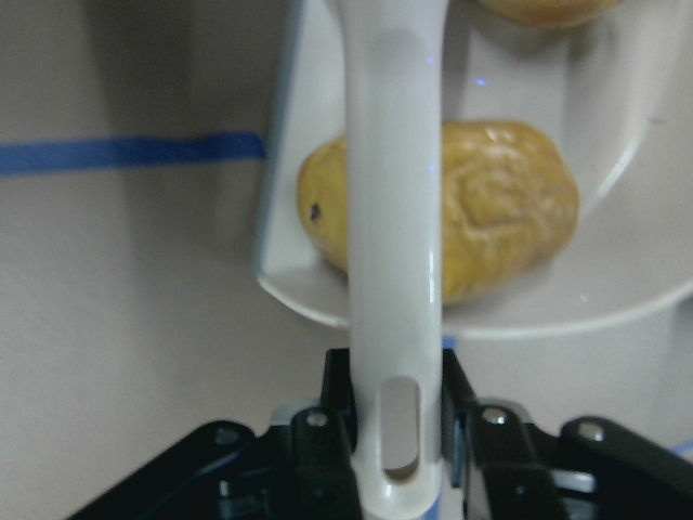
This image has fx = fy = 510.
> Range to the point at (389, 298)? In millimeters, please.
Approx. 130 millimeters
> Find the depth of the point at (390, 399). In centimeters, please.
Approx. 13.9 centimeters
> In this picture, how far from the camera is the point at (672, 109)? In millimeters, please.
Approx. 217 millimeters
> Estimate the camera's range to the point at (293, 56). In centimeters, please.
Approx. 17.3 centimeters
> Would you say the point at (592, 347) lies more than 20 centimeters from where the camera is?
Yes
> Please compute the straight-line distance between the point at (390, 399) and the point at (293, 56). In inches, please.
Approx. 4.6 inches
